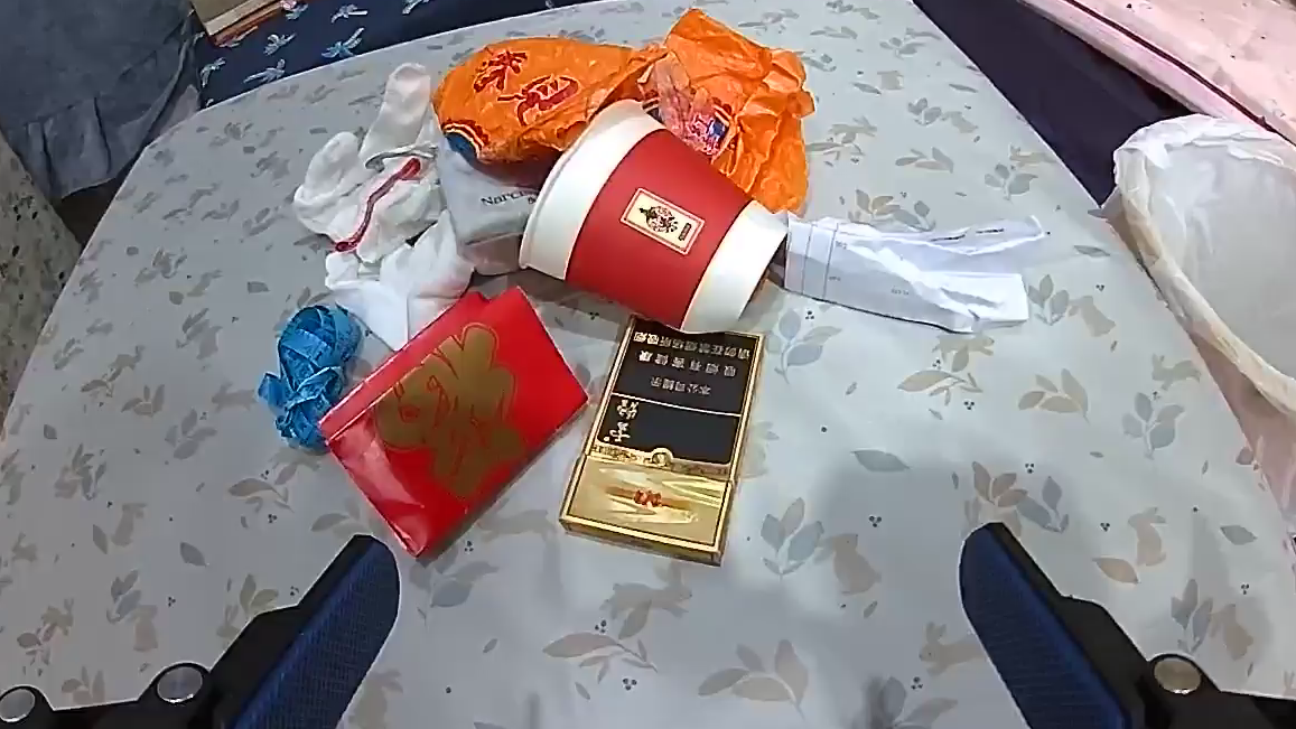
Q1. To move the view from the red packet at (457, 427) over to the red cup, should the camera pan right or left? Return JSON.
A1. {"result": "right"}

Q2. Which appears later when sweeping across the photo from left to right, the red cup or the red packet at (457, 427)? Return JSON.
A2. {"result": "the red cup"}

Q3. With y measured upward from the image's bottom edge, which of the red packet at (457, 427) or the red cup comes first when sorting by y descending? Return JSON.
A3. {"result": "the red cup"}

